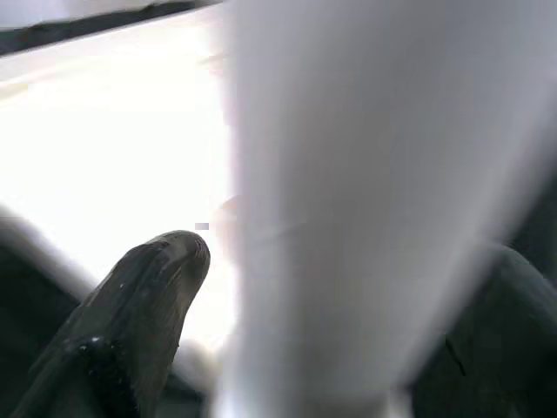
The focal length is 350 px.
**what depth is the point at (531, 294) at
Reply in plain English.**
I'd say 68 millimetres.

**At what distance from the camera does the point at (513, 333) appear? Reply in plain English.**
The depth is 66 millimetres.

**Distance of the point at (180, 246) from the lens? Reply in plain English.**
Looks like 75 millimetres.

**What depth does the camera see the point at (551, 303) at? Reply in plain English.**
66 millimetres.

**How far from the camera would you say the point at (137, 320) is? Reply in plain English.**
That's 72 millimetres.

